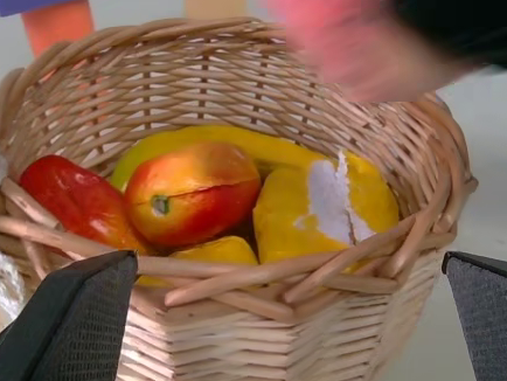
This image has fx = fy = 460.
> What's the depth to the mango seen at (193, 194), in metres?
I'd estimate 0.20m.
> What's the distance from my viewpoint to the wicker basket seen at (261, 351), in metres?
The camera is 0.14m from the wicker basket seen at (261, 351).
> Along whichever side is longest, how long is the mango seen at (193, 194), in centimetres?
Approximately 7cm.
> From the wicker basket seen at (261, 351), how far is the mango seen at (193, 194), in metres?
I'd say 0.09m.
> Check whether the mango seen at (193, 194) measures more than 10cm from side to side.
No
